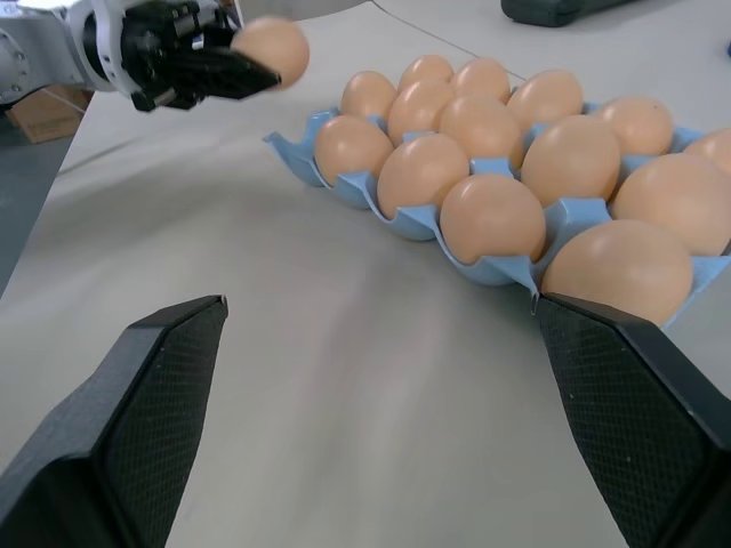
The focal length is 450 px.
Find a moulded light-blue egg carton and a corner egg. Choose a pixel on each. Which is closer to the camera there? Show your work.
Moulded light-blue egg carton: at (569, 216), depth ~ 18.1 cm
Corner egg: at (423, 170), depth ~ 20.3 cm
Depths: 18.1 < 20.3
Closer to the camera: moulded light-blue egg carton
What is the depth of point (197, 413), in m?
0.082
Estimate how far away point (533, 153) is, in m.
0.208
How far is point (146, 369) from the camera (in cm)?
6.5
